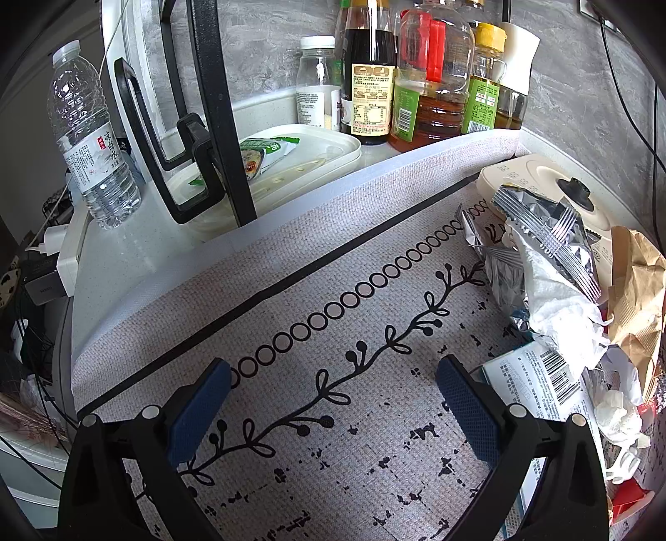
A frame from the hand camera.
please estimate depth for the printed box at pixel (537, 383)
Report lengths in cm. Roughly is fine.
8 centimetres

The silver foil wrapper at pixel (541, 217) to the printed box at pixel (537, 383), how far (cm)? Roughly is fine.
8 centimetres

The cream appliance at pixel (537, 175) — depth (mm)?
193 millimetres

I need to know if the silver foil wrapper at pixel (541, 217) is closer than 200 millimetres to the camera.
yes

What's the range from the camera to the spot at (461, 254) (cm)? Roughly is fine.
16 centimetres

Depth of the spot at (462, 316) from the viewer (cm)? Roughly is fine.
13 centimetres

